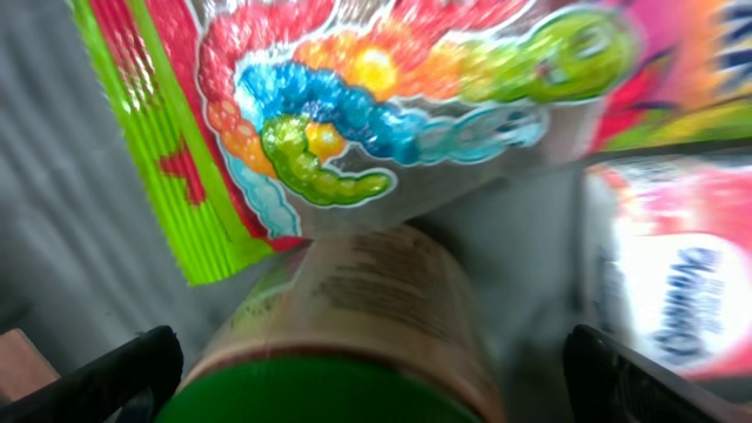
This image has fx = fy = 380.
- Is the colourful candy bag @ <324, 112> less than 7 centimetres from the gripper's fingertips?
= yes
